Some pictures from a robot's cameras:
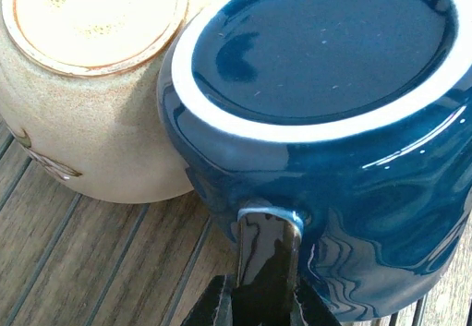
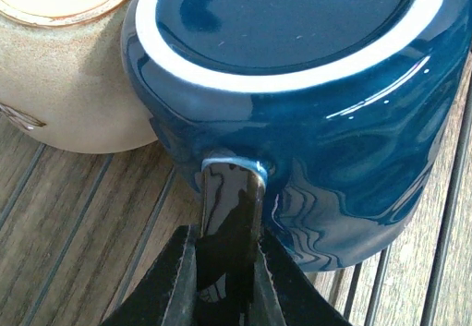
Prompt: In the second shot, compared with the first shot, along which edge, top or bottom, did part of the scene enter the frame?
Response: bottom

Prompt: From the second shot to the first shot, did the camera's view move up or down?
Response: up

